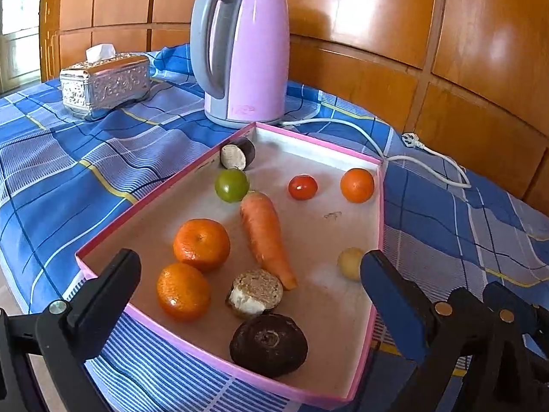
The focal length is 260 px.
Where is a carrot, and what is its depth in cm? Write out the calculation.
Pixel: (260, 219)
Edges: (249, 247), (281, 237)
Span in pixels = √((281 - 249)² + (247 - 237)²) = 34 px
Physical span ≈ 2.6 cm
Distance from the camera = focal length × physical span / span in pixels = 260 × 2.6 / 34 = 19.9 cm
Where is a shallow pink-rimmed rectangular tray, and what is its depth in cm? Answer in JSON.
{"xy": [332, 309], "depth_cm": 16.7}
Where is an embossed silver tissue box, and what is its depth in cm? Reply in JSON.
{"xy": [93, 87], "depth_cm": 39.4}
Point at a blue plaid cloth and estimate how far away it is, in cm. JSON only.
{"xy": [53, 176], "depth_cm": 25.8}
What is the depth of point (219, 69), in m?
0.377
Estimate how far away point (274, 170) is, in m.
0.325
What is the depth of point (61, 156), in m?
0.302
